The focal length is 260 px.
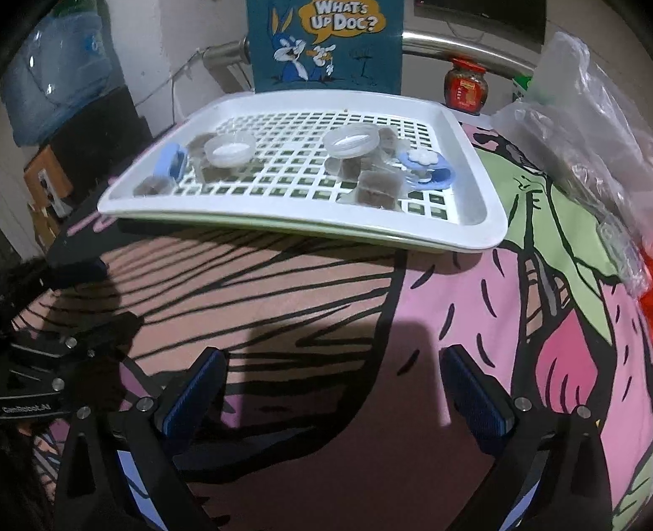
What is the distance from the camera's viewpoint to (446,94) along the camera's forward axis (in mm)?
353

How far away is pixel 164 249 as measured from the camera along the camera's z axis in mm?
163

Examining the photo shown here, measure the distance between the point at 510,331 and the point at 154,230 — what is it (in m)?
0.260

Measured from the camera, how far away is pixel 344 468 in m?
0.080

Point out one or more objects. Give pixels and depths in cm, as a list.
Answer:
- cartoon-print tablecloth (313, 312): 12.8 cm

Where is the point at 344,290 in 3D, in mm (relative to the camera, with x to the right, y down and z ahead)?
(10, 13, 135)

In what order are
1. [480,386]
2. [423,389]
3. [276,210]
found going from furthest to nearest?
[276,210] → [423,389] → [480,386]

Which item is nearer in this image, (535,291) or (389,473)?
(389,473)

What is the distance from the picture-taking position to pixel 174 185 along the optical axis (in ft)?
0.610

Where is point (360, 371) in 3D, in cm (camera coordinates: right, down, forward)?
(1.5, 4.7, 10.8)

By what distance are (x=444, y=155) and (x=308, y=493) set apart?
26.2 cm

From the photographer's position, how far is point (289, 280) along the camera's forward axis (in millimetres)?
141

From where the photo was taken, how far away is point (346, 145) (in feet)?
0.551

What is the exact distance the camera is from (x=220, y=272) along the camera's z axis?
147 mm

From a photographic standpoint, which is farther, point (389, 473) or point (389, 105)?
point (389, 105)

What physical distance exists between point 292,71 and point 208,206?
1.253ft

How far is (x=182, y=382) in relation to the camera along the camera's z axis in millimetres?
75

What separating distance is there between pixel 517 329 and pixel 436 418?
2.72 inches
